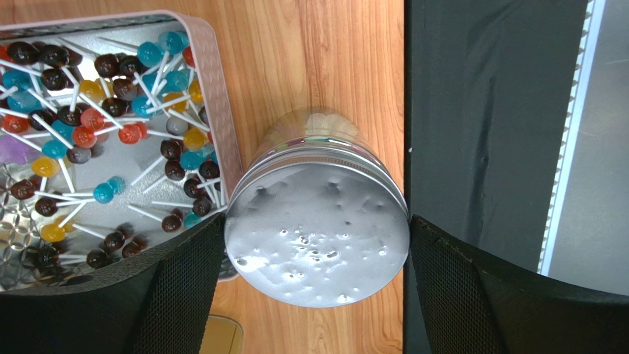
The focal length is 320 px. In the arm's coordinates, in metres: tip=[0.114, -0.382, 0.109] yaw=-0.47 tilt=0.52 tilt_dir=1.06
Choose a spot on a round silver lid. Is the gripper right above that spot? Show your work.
Round silver lid: at (317, 237)
Spot straight below the gripper: (317, 220)
Offset right in the picture ≈ 0.000 m
Offset up in the picture ≈ 0.001 m
Picture right, in the arm's axes = (cos(yaw), sin(yaw)) = (cos(-0.47), sin(-0.47)) = (0.892, -0.453)
Picture up, in the arm's axes = (-sin(yaw), cos(yaw)) = (0.453, 0.892)
Move = offset right * picture right + offset up * picture up = 0.000 * (0.892, -0.453) + 0.001 * (0.453, 0.892) = (0.000, 0.001) m
Target = tip + move = (0.114, -0.382) + (0.000, 0.001) = (0.114, -0.381) m
Distance to move = sqrt(0.000^2 + 0.001^2) = 0.001 m
Lined up (within 0.02 m)? 0.001 < 0.02, so yes
